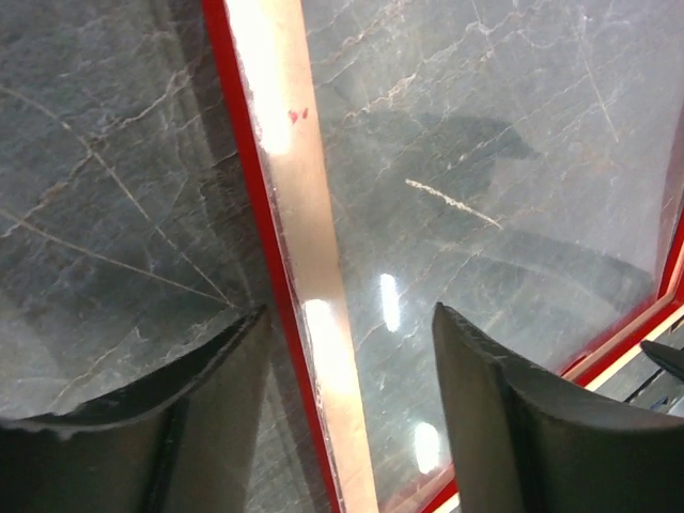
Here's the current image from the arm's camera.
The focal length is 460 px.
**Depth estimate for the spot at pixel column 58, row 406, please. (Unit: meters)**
0.132

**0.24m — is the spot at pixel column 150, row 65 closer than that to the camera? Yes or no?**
Yes.

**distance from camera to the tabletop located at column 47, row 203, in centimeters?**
10.9

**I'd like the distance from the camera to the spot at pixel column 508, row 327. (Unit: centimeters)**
25.5

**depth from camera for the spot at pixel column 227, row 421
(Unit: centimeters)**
9.8

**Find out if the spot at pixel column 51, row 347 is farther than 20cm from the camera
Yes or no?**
No.

